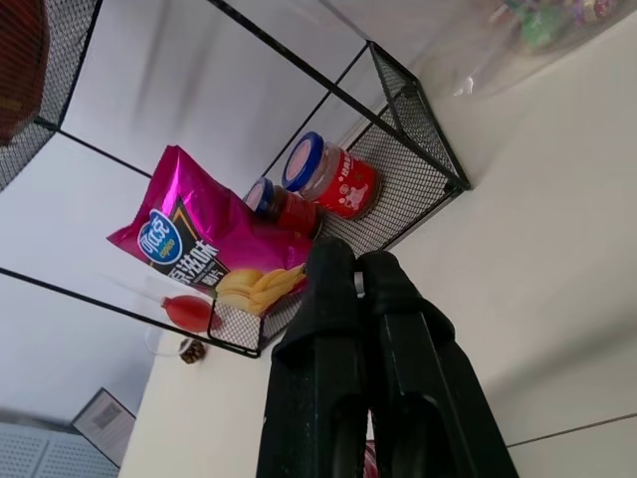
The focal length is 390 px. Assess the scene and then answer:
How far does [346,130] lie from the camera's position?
50.3cm

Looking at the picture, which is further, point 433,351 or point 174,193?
point 174,193

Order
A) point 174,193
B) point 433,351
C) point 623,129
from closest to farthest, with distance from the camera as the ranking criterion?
point 433,351, point 623,129, point 174,193

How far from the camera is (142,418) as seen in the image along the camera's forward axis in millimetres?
741

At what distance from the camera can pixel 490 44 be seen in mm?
300

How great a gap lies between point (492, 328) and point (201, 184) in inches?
9.84

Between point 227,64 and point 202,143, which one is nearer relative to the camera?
point 227,64

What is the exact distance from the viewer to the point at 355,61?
44.8 centimetres

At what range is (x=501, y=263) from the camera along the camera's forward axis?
0.239 metres

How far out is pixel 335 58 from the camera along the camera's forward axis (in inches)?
17.67

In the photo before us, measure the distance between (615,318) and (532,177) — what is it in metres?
0.104

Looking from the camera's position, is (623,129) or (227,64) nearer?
(623,129)

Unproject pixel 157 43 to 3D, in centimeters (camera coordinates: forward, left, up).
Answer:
(44.6, 17.9, 22.4)

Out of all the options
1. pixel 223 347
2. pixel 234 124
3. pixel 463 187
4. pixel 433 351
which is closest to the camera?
pixel 433 351

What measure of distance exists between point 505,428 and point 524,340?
0.150 feet

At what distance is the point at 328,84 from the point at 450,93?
17.8 centimetres

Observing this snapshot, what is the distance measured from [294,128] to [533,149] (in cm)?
31.9

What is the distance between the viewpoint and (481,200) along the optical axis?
27.5 centimetres

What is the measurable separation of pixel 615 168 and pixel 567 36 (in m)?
0.119

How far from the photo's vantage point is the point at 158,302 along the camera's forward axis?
1.821 ft

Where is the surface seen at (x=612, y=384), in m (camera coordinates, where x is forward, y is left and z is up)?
(0.166, -0.128, -0.063)

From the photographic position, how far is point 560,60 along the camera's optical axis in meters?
0.273

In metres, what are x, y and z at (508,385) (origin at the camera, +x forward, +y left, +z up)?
(0.201, -0.101, -0.077)
